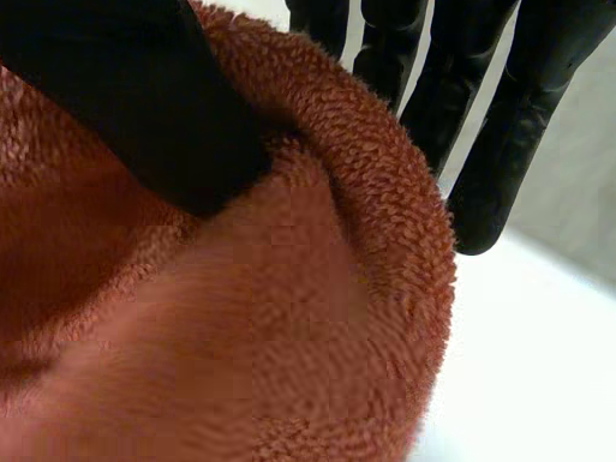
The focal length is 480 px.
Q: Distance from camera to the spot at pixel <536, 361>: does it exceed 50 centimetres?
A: no
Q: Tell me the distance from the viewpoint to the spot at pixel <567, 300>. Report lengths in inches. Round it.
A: Around 20 inches.
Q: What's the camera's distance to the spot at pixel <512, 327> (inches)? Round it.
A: Around 16 inches.
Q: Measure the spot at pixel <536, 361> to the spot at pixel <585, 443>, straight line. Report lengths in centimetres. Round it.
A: My estimate is 7 centimetres.
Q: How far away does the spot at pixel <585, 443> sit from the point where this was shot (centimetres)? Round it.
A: Somewhere near 33 centimetres.
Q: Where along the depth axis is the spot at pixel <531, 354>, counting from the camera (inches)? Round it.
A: It's about 15 inches away.
